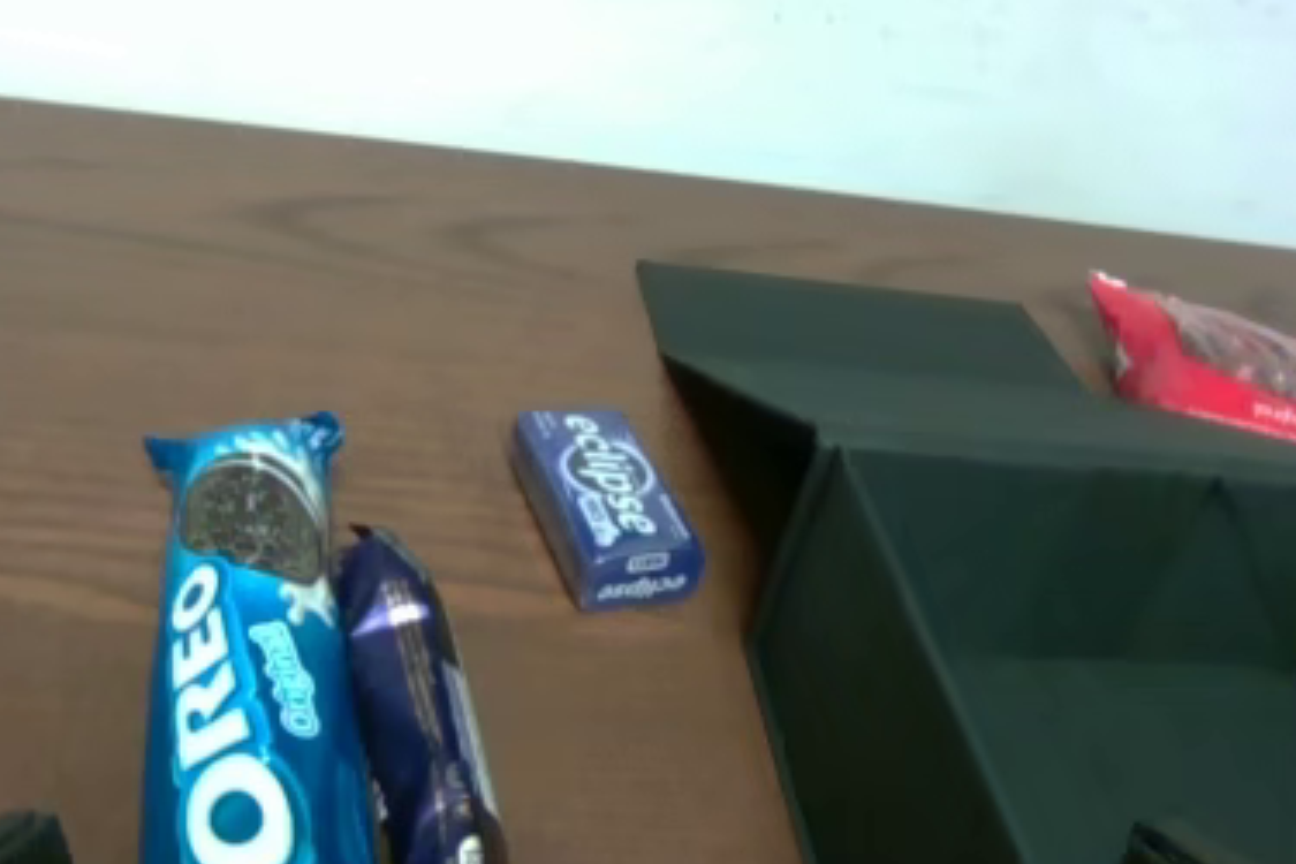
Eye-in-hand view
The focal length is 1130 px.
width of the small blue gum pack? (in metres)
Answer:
0.041 metres
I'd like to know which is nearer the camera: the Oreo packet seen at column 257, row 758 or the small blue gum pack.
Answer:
The Oreo packet
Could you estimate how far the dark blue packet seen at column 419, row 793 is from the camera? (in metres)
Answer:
0.254 metres
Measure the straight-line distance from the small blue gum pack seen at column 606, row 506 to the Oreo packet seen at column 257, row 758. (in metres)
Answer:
0.144 metres
